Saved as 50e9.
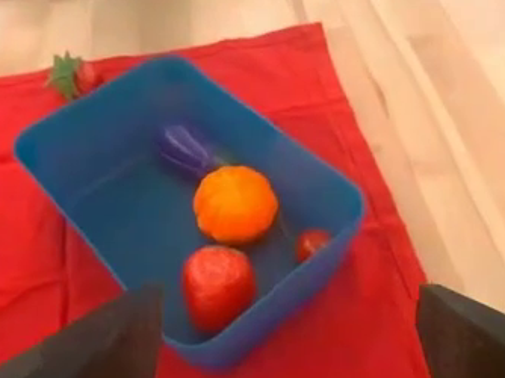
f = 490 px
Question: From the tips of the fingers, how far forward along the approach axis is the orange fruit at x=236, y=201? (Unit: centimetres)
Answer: 19.5

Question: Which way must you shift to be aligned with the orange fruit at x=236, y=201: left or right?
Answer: left

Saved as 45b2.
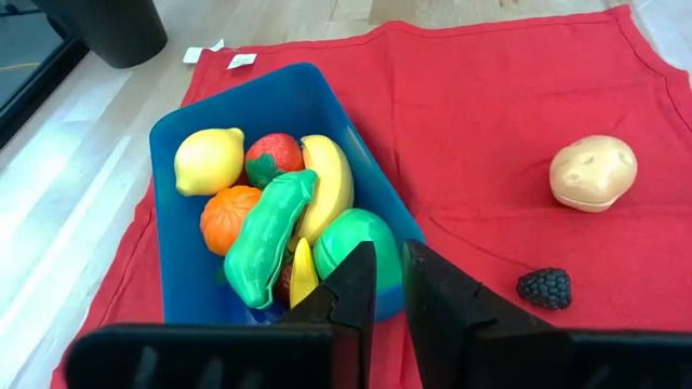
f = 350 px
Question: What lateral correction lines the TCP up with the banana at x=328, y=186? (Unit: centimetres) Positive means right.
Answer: -2.4

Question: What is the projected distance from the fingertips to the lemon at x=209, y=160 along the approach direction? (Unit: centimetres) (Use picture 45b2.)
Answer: 13.2

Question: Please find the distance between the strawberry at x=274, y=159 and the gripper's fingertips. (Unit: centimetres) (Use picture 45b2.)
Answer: 15.4

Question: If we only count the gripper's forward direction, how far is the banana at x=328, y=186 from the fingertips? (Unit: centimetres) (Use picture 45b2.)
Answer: 12.3

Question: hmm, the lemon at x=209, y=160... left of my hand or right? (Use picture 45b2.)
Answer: left

